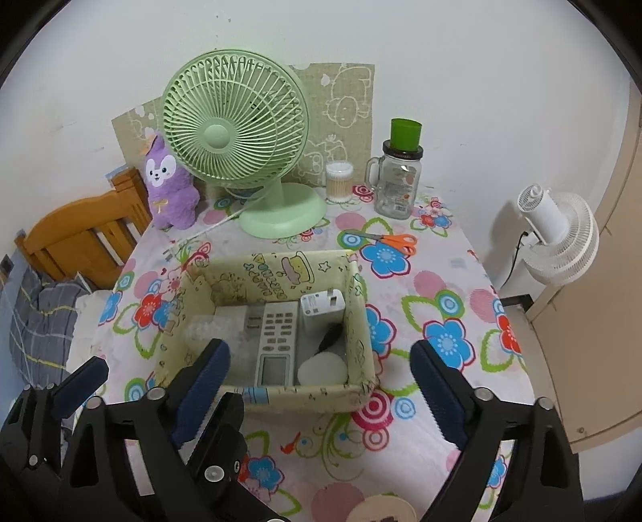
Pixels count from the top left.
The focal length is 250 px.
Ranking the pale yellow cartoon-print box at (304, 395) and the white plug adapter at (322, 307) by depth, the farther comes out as the white plug adapter.
